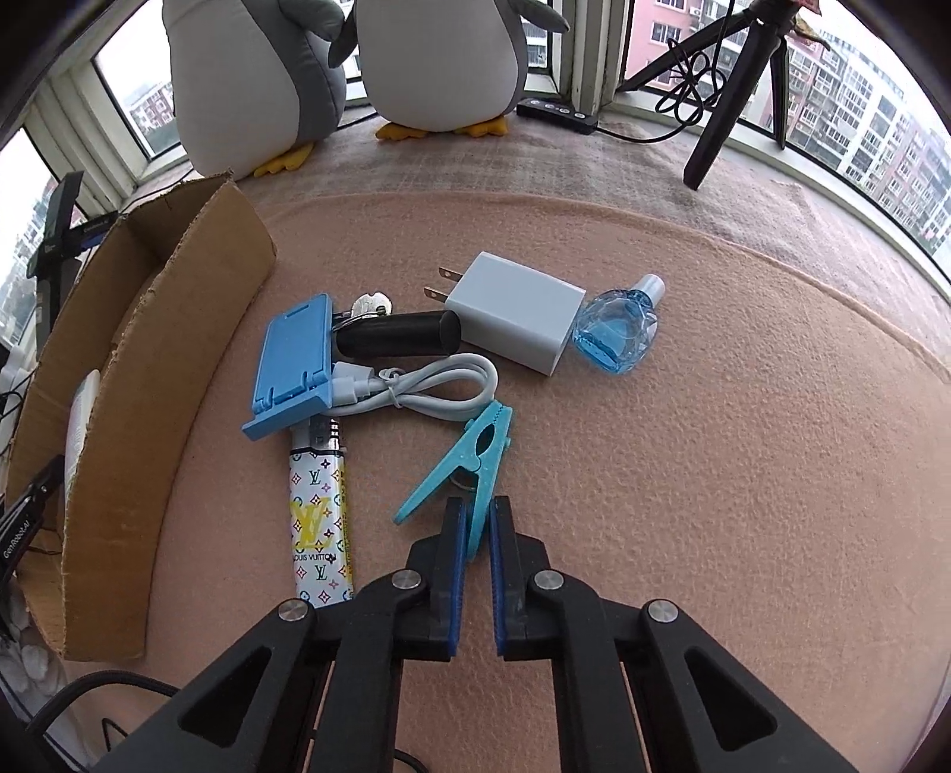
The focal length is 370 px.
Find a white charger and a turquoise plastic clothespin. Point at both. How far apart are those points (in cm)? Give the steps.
White charger: pixel (516, 312), depth ≈ 12.9 cm
Turquoise plastic clothespin: pixel (497, 414), depth ≈ 12.5 cm
Offset in the image plane ≈ 3.8 cm
Depth offset = 12.9 - 12.5 = 0.4 cm
Total distance = √(offset in the image plane² + depth offset²) = √(3.8² + 0.4²) = 3.8 cm
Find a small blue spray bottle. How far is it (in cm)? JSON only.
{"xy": [616, 328], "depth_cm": 13.2}
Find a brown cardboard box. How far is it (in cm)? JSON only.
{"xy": [166, 328], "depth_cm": 11.2}
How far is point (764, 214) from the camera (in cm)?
18.4
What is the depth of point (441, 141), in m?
0.22
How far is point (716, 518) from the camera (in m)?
0.12
